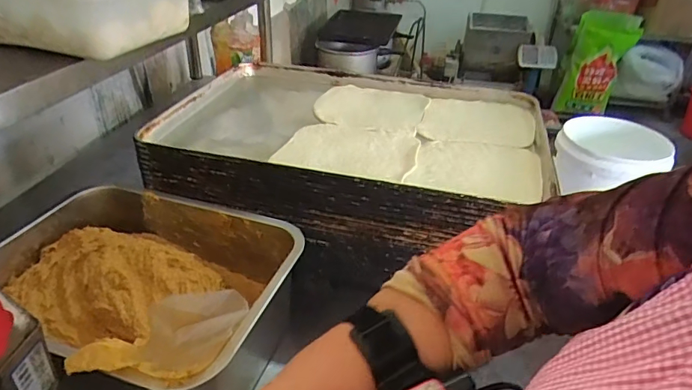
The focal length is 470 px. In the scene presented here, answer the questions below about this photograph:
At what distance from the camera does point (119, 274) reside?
548mm

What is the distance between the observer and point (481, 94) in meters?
0.948

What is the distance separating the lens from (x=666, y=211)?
0.256 m

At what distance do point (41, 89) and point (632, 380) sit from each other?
0.707 metres

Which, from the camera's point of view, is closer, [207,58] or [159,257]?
[159,257]

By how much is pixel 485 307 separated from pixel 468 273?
0.026m

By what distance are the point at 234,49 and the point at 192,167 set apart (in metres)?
0.666

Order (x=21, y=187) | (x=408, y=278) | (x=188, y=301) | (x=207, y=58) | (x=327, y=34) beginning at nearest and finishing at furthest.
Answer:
(x=408, y=278) → (x=188, y=301) → (x=21, y=187) → (x=207, y=58) → (x=327, y=34)

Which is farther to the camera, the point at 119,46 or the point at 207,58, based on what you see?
the point at 207,58

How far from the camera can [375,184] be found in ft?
2.004

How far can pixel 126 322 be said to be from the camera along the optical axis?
51.5 cm

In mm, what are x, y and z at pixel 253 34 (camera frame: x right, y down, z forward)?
(-248, -431, 1258)

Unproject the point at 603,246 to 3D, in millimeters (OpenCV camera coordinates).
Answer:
(155, 31, 283)

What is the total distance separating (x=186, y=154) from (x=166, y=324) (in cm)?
34.4

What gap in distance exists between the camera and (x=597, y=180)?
1.405m

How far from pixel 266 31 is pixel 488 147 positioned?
80.9 centimetres

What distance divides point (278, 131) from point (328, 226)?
25.4 cm

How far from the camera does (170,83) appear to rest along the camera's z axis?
1.369m

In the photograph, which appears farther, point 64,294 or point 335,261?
point 335,261

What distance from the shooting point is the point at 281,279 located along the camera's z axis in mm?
540

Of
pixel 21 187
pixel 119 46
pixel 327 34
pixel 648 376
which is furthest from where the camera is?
pixel 327 34

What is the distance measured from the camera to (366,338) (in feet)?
1.066

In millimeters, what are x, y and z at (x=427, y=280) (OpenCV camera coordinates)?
(59, 62, 340)
